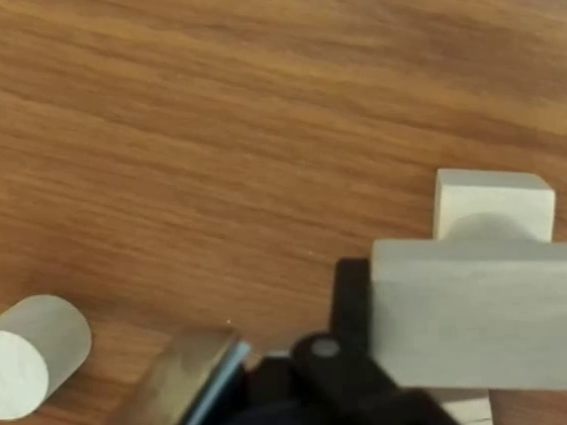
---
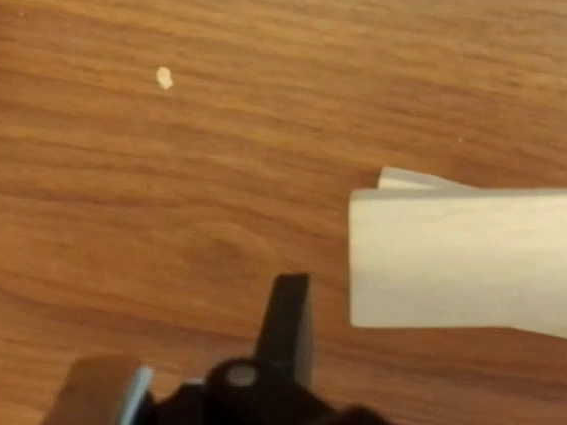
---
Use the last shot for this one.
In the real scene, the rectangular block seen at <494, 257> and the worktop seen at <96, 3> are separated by 5.0 inches, point to point.
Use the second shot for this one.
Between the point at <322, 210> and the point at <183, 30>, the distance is 2.4 inches.
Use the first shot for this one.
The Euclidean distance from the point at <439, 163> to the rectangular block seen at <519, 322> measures 3.1 inches.
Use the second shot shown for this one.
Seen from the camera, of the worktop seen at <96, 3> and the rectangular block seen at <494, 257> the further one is the worktop.
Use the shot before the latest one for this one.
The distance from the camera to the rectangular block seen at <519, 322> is 6.3 inches.
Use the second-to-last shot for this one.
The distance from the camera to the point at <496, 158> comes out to 8.8 inches.
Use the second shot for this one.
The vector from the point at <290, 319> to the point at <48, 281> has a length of 4.5 inches.
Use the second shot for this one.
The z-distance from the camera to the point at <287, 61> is 8.0 inches.
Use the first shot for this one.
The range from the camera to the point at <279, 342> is 9.9 inches.
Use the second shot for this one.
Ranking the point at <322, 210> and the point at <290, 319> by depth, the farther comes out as the point at <322, 210>.
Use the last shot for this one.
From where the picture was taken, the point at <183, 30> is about 8.1 inches away.
